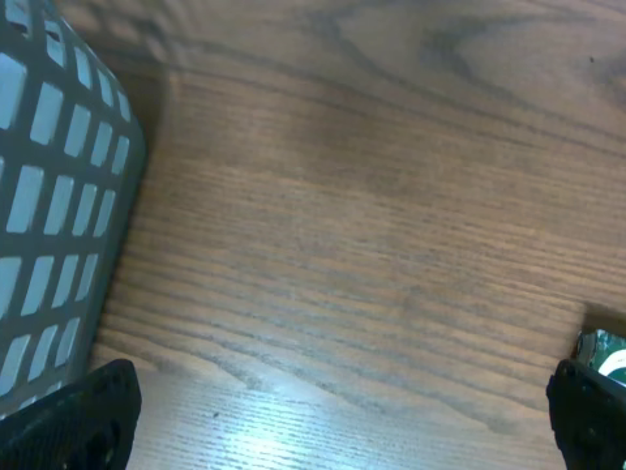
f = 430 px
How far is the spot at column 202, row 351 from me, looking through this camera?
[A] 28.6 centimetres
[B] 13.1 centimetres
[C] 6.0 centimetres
[A] 28.6 centimetres
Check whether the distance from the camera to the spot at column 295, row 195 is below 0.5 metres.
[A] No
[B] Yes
[B] Yes
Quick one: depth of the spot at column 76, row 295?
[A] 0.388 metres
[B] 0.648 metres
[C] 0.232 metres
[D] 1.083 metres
[C] 0.232 metres
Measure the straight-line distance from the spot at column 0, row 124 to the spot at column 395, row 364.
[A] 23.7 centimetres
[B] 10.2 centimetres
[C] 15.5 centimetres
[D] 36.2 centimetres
[A] 23.7 centimetres
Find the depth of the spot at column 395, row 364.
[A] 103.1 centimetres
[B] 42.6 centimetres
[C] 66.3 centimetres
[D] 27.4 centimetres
[D] 27.4 centimetres
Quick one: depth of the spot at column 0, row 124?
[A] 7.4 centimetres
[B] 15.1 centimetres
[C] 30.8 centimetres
[B] 15.1 centimetres
